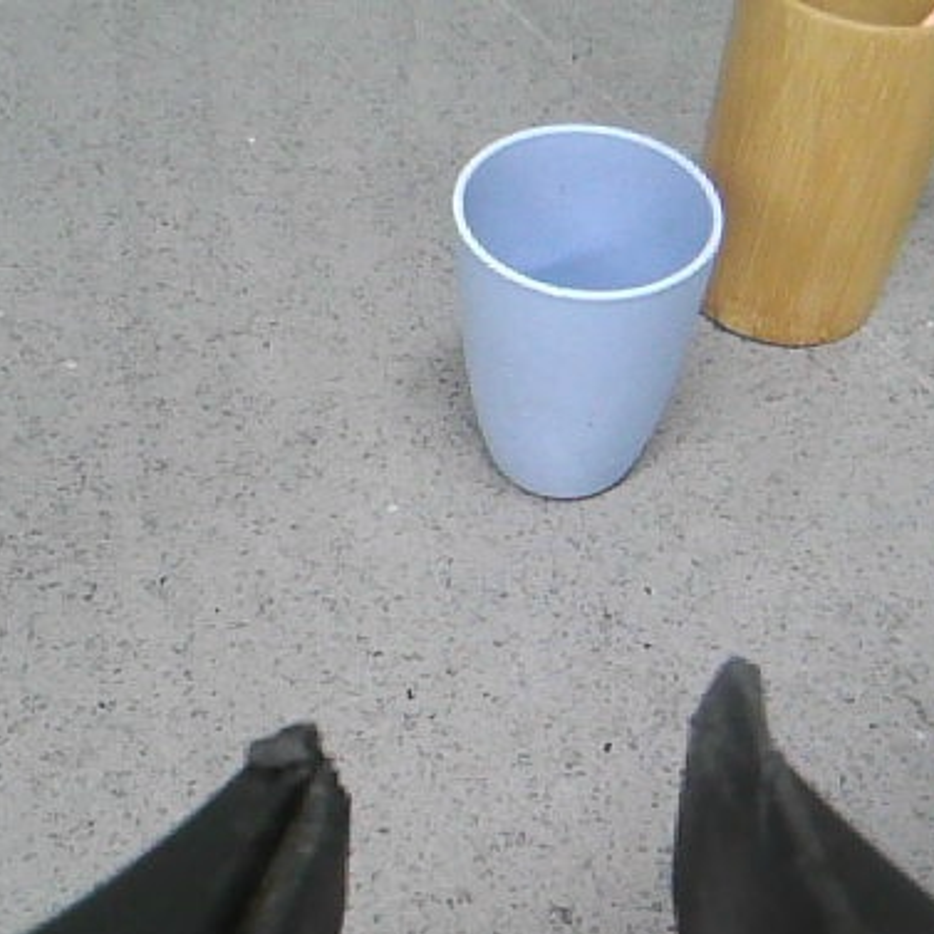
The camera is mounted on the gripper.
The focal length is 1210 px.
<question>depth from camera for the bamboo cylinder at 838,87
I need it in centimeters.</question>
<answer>38.8 centimeters.</answer>
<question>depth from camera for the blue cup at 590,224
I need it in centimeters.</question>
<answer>39.7 centimeters.</answer>
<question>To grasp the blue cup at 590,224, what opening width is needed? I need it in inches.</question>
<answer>2.7 inches.</answer>
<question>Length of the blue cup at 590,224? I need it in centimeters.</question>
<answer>11.8 centimeters.</answer>
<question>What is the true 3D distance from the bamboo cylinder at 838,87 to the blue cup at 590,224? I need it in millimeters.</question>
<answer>89 millimeters.</answer>
